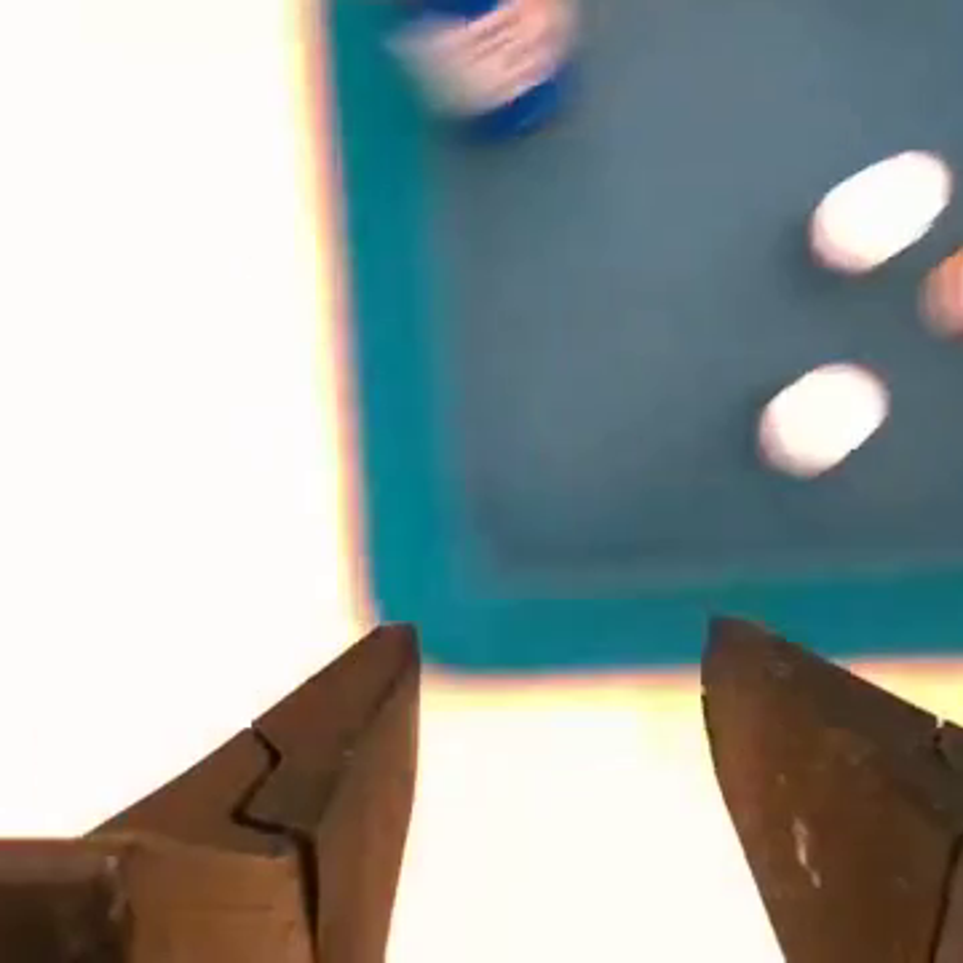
Compute the x-y correction (end-effector frame, no approach) needed to point the gripper at the small bottle located at (485, 49).
A. left 0.8 centimetres, down 7.9 centimetres
B. left 0.8 centimetres, up 7.9 centimetres
B
How far ahead along the tool axis is the small bottle located at (485, 49) from the TCP?
A. 6.5 centimetres
B. 9.2 centimetres
B
